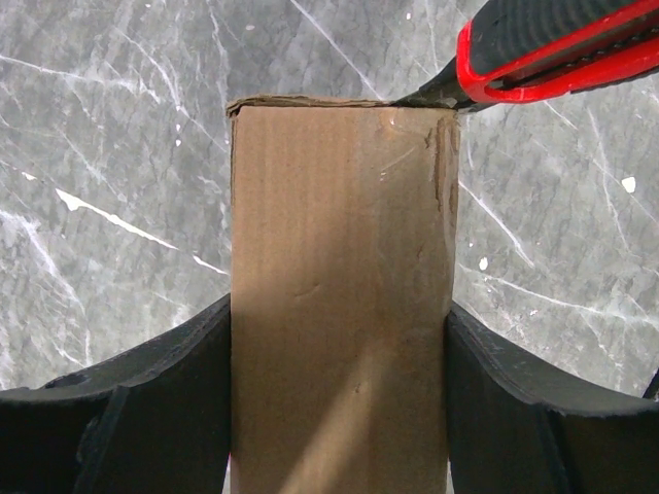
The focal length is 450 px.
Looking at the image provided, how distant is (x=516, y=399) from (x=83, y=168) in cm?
34.5

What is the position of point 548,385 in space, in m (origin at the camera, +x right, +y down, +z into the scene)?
(0.037, 0.023, 0.072)

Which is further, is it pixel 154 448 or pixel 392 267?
pixel 392 267

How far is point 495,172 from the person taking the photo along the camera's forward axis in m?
0.287

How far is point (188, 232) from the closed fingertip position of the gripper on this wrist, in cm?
20.3

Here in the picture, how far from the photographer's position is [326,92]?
0.302 meters

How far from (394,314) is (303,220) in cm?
3.4

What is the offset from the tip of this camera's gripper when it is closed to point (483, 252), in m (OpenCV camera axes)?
(0.098, -0.015, 0.141)

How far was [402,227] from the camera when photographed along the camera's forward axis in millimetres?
114

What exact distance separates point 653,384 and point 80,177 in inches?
16.62

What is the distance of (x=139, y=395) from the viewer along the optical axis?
2.94 inches

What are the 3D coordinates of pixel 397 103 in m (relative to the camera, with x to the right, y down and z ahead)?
(0.019, -0.038, 0.118)

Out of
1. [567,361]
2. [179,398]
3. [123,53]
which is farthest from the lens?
[123,53]

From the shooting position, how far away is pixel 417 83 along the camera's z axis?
29.2cm

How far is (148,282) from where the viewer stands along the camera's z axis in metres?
0.328

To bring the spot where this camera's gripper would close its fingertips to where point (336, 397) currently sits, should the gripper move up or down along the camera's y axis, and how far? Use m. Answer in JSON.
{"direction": "down", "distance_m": 0.021}

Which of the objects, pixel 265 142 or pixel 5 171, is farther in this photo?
pixel 5 171

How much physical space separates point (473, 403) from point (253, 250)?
66mm

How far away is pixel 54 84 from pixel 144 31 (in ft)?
0.255

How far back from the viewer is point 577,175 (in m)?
0.279

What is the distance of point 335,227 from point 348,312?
0.073 ft

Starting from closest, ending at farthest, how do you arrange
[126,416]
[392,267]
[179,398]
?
[126,416], [179,398], [392,267]

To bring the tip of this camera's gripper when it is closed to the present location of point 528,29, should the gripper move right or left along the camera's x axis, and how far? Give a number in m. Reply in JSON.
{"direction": "right", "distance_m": 0.035}

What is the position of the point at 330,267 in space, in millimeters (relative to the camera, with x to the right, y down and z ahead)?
(0, 5, 116)

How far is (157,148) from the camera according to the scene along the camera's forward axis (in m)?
0.323

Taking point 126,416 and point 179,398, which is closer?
point 126,416

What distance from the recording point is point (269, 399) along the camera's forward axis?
0.119 m
